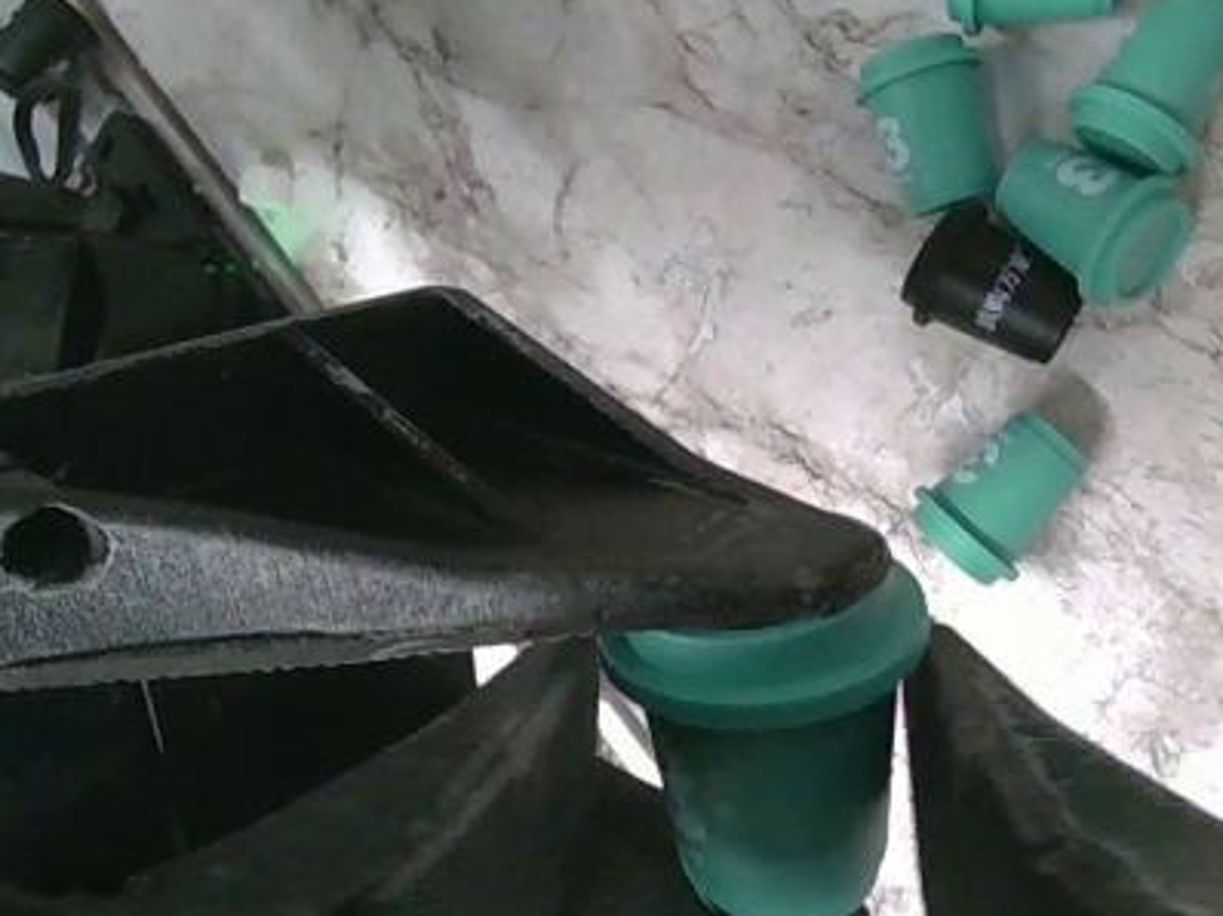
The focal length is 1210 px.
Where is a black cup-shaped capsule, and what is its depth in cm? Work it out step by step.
Position in the image: (978, 278)
Edges: (920, 249), (1071, 325)
Apparent size = sqrt((1071 - 920)^2 + (325 - 249)^2) = 169 px
Actual size: about 4.4 cm
Depth = focal length * actual size / apparent size = 1210 * 4.4 / 169 = 31.5 cm
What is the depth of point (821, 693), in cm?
11.9
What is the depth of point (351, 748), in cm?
17.7
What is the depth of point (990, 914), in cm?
9.9
